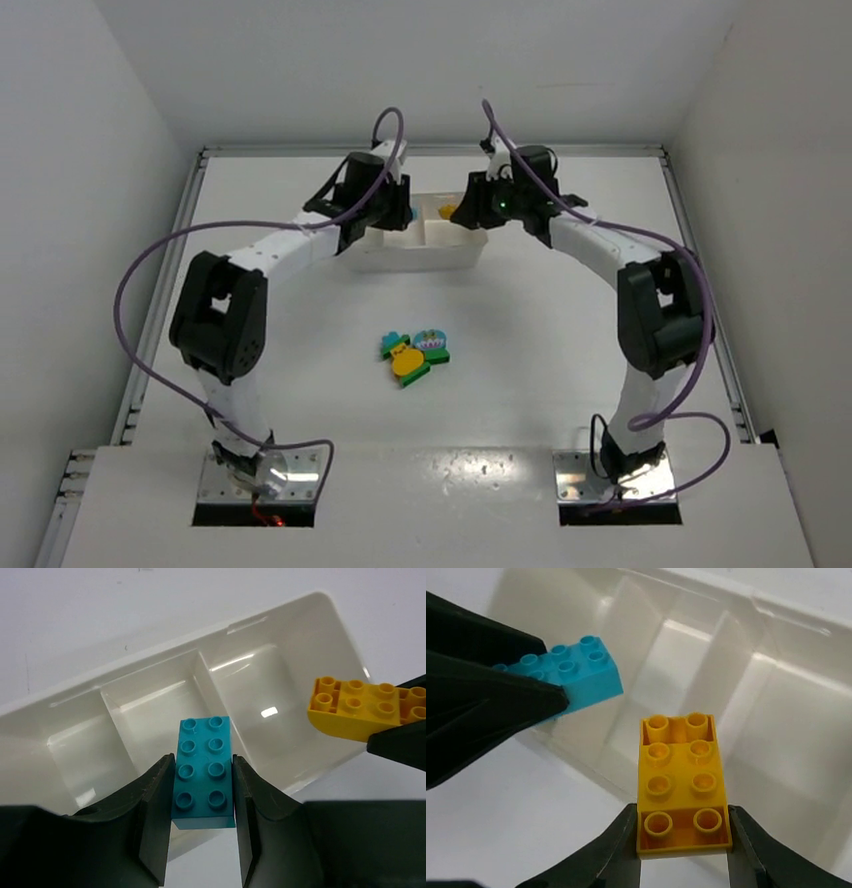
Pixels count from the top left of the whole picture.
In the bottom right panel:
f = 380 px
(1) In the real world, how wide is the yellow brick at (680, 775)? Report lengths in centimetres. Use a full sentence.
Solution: The span of the yellow brick at (680, 775) from edge to edge is 3.1 cm.
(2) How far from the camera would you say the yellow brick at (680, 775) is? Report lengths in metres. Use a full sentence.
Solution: The estimated depth of the yellow brick at (680, 775) from the camera is 0.144 m.
